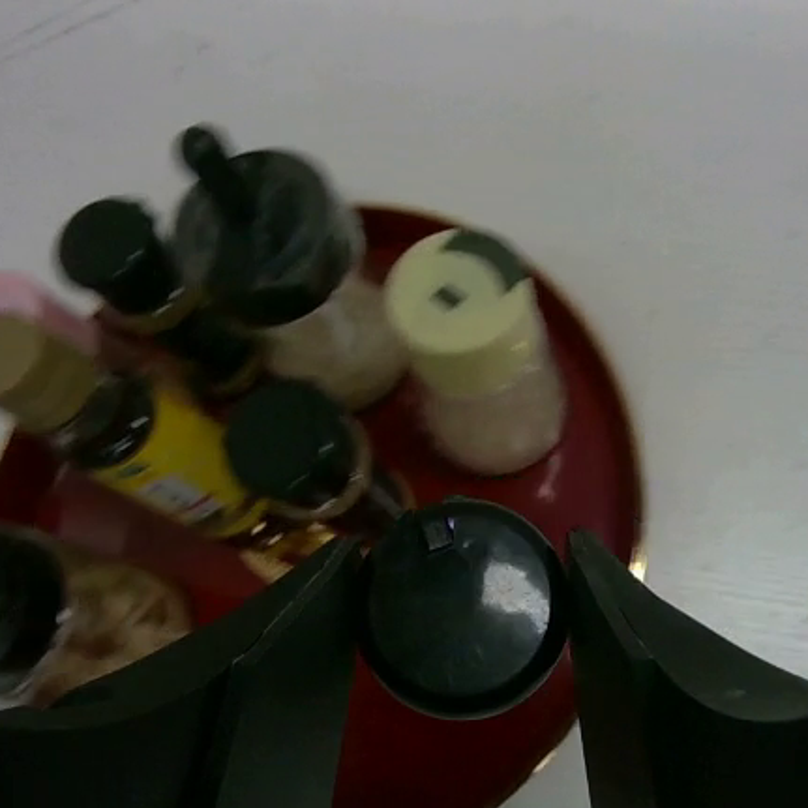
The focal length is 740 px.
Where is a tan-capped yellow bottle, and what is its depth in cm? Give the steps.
Position in the image: (132, 430)
Edge pixels: (90, 475), (140, 375)
Size in the image = sqrt((140 - 90)^2 + (475 - 375)^2) = 112 px
Real size ≈ 3.7 cm
Distance from the camera = focal length * real size / size in the image = 740 * 3.7 / 112 = 24.4 cm
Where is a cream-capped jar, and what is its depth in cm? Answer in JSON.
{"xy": [460, 295], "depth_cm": 23.8}
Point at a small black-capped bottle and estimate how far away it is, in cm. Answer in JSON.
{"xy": [115, 254], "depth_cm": 27.1}
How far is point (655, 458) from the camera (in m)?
0.326
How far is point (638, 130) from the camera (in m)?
0.386
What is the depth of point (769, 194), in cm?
36.2
